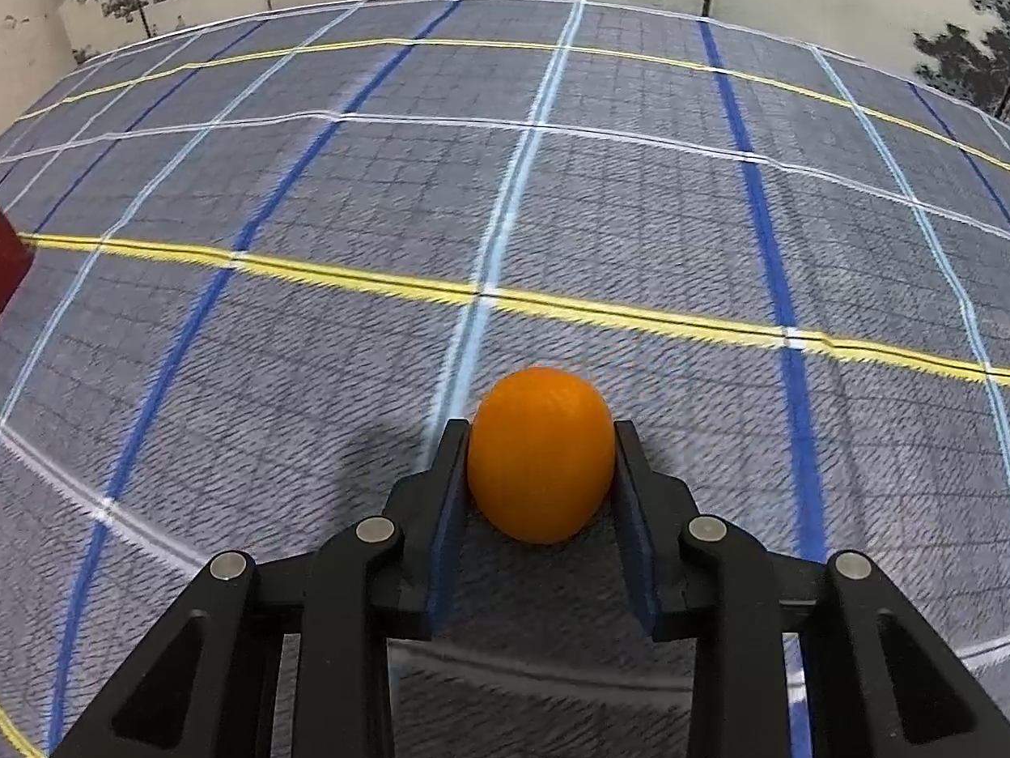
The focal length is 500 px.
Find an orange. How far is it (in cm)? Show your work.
Pixel: (541, 453)
Endpoints: (468, 446), (614, 465)
Size in the image = √((614 - 468)² + (465 - 446)²) = 147 px
Physical size ≈ 3.1 cm
Distance = focal length × physical size / size in the image = 500 × 3.1 / 147 = 10.5 cm
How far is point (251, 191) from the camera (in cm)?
20.2
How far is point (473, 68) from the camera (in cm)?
27.5
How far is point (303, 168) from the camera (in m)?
0.21
